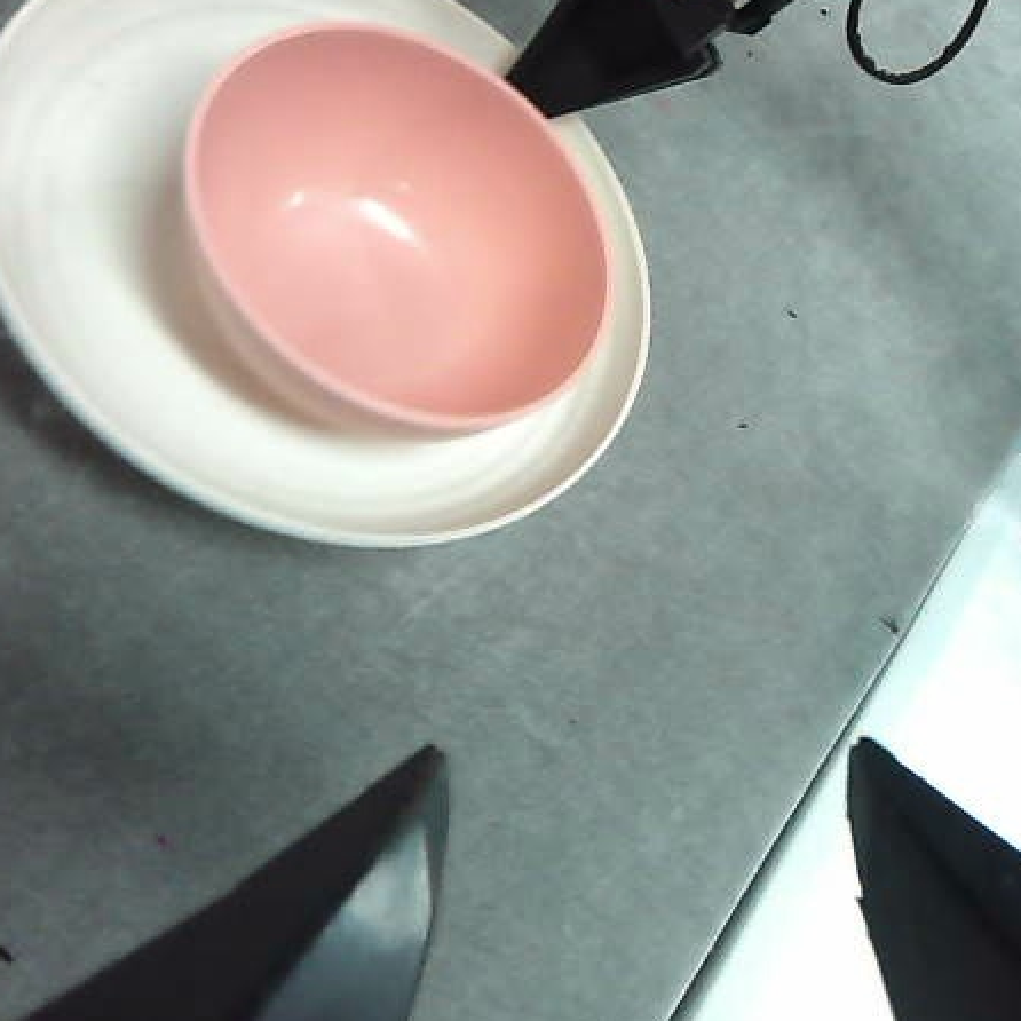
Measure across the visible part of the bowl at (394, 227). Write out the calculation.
Real size ≈ 14.1 cm
Edge pixels: (191, 226), (598, 226)
Apparent size = 598 - 191 = 407 px
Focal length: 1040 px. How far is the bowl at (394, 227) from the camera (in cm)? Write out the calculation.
Depth = focal length · real size / apparent size = 1040 · 14.1 / 407 = 36.0 cm
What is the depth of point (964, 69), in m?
0.693
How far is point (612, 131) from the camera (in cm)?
50.8
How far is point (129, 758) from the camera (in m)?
0.292
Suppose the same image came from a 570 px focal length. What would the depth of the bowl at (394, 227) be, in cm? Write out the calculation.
Depth = focal length · real size / apparent size = 570 · 14.1 / 407 = 19.7 cm
